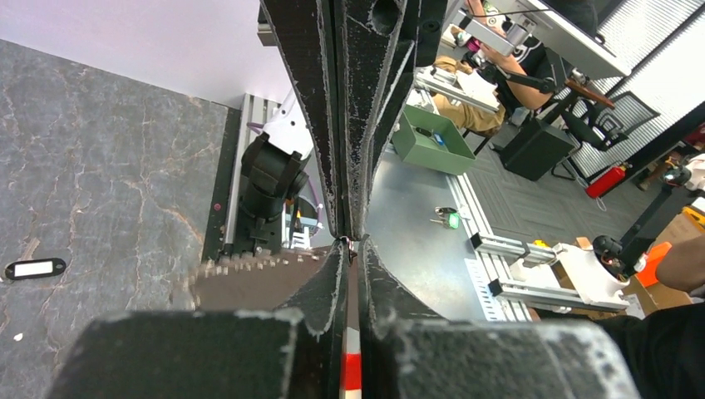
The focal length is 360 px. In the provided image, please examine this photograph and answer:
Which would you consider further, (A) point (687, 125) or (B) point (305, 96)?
(A) point (687, 125)

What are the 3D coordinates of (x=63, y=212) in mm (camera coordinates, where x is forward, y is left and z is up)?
(438, 363, -15)

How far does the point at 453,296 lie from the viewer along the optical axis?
0.654 metres

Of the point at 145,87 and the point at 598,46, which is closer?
the point at 145,87

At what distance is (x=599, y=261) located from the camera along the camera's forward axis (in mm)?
824

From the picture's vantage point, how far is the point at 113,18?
61.0cm

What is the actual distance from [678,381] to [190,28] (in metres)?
1.144

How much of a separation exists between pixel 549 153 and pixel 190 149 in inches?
123.63

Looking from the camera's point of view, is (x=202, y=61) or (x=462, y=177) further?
(x=462, y=177)

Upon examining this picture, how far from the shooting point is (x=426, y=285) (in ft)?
2.093

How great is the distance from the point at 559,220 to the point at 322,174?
10.764 feet

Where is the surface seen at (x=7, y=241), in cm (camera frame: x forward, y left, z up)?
(39.1, 38.6, -4.5)

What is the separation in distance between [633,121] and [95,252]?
427.5 centimetres

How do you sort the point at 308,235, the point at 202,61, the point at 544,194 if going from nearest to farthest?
the point at 308,235 < the point at 202,61 < the point at 544,194

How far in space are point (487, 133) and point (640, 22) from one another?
3.345 metres

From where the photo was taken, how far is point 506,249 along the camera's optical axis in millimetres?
788

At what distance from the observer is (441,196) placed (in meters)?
0.848

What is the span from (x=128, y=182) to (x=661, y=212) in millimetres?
972

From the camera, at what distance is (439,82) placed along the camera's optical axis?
50.77 inches

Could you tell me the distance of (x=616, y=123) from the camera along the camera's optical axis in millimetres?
3424

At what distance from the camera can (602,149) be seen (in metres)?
3.498

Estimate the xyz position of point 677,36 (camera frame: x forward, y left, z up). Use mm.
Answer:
(3337, -2987, 1539)

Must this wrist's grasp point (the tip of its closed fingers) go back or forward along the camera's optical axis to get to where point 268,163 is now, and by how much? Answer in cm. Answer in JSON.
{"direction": "forward", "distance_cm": 31.6}

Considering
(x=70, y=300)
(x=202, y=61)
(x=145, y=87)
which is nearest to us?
(x=70, y=300)

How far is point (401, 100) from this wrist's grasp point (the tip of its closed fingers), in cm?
6.6

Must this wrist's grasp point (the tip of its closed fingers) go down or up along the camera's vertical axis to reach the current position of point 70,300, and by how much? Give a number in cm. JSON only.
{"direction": "down", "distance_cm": 8.9}

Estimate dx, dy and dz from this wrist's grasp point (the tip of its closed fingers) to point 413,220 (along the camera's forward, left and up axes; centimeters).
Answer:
(59.3, -11.6, -2.3)
